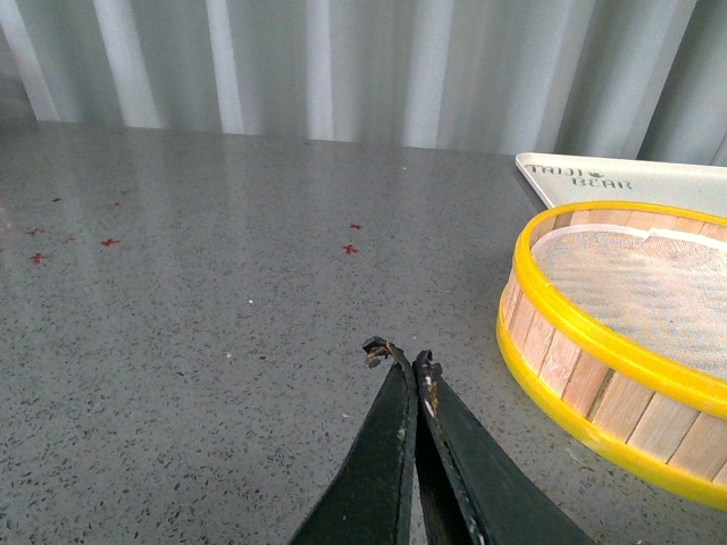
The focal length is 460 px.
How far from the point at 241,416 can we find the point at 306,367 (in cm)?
4.9

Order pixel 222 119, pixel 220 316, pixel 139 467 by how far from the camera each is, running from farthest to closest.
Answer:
pixel 222 119, pixel 220 316, pixel 139 467

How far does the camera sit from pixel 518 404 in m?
0.255

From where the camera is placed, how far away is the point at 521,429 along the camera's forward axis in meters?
0.240

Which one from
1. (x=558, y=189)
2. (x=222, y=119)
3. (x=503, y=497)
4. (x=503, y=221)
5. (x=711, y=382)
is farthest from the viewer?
(x=222, y=119)

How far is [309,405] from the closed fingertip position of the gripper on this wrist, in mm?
157

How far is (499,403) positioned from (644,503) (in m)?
0.079

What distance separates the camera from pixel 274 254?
38.6cm

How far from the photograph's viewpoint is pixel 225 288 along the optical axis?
1.109ft

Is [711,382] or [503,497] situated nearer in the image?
[503,497]

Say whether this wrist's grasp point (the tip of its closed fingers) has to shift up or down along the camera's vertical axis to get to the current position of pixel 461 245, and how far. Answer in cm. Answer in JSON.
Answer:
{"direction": "up", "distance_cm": 5.2}

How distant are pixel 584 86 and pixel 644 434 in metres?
0.579

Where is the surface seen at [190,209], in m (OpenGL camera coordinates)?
(-0.174, 0.071, -0.457)

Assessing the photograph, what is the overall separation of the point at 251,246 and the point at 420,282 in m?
0.150

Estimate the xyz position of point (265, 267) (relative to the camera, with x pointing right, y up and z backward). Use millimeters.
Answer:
(-79, 10, -369)

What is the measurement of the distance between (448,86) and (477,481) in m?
0.651

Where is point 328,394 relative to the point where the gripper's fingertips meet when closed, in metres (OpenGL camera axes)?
(-0.028, -0.043, -0.153)

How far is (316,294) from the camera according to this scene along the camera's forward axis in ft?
1.112

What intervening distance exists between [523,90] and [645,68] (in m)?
0.153

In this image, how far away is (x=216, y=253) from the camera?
0.383m

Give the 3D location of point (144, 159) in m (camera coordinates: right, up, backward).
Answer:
(-0.283, 0.156, -0.586)

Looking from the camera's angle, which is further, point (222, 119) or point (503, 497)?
point (222, 119)

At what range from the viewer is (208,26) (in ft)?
2.048

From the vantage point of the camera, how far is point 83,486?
20.0cm

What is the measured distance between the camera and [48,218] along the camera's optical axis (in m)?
0.421

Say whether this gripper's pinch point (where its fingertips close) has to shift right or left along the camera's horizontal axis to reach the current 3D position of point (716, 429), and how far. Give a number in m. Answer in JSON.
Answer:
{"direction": "right", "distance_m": 0.141}

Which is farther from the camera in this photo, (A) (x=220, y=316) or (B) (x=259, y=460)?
(A) (x=220, y=316)
